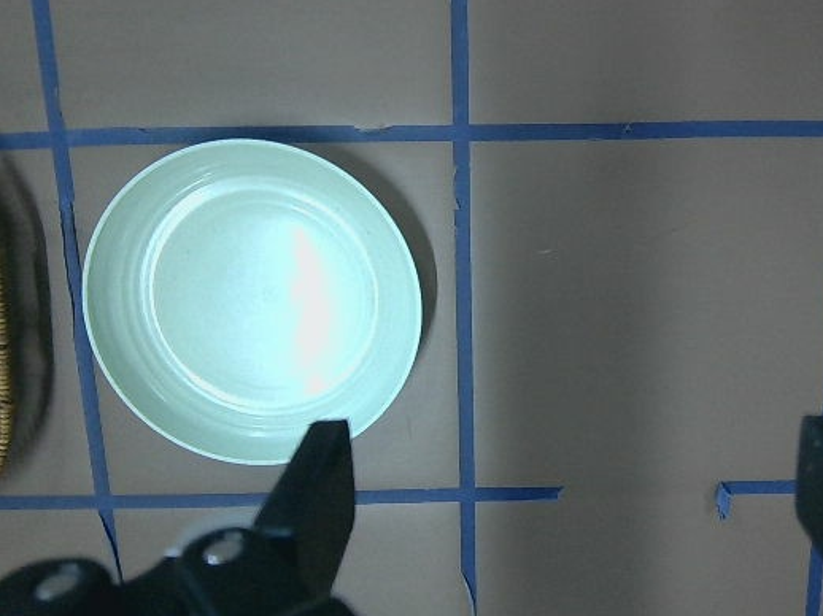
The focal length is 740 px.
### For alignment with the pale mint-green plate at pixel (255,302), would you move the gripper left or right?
left

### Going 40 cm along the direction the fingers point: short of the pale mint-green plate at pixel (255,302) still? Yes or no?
no

